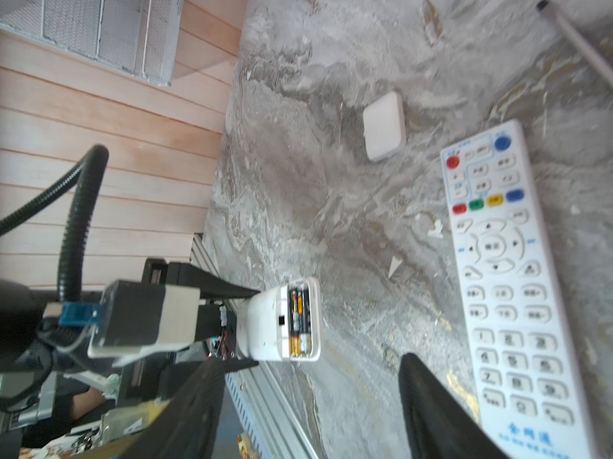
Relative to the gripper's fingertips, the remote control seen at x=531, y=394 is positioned 4.7 in to the right, 2.1 in down and 0.9 in forward.
